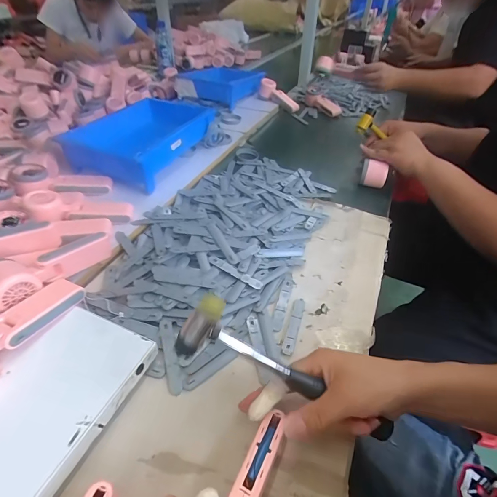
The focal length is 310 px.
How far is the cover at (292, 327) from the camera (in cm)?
43.1
